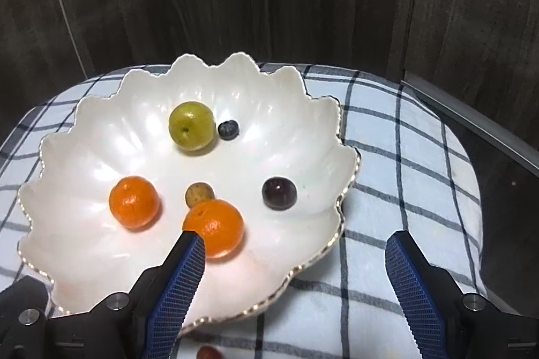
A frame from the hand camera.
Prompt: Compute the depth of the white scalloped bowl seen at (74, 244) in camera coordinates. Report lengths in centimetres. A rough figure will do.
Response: About 23cm.

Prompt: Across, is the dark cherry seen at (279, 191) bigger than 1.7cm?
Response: Yep

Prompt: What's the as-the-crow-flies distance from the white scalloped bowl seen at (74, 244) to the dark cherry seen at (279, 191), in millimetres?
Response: About 185mm.

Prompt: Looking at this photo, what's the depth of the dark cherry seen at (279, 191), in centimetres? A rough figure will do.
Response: About 26cm.

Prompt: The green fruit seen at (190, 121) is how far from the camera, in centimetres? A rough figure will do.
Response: 30cm, roughly.

